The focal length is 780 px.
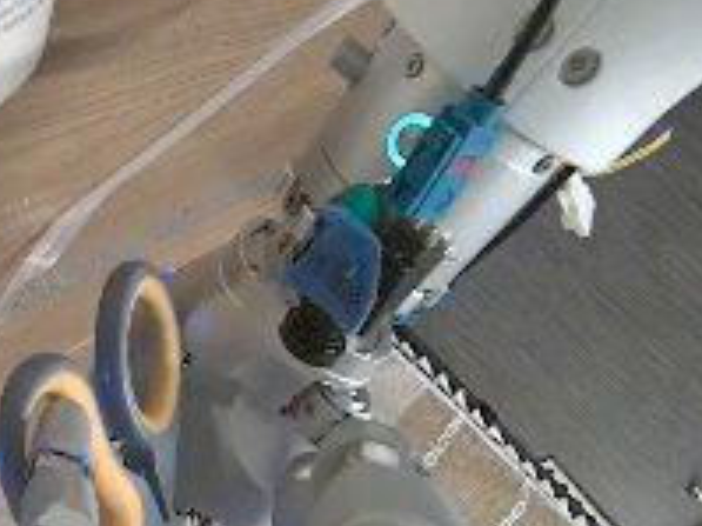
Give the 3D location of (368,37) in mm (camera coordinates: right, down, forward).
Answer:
(4, -146, 642)

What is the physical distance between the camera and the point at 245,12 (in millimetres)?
430

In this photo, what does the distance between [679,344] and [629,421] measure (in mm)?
202

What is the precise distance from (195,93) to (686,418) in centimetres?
194.5

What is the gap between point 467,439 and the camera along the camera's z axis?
1.07 meters

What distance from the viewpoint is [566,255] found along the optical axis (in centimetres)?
217.3

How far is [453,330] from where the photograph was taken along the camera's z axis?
2.31 m

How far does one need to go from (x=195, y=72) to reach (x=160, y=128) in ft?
0.10

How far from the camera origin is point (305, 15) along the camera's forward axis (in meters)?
0.51

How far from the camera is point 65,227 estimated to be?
40.0cm

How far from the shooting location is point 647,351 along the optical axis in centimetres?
215.7

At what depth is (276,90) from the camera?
552 mm

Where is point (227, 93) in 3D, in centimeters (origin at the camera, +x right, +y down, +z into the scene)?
(-7.2, -9.0, 48.0)

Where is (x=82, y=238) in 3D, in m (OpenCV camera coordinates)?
(-0.148, -0.017, 0.436)

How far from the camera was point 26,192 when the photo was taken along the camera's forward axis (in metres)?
0.35

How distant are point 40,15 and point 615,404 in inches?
84.93
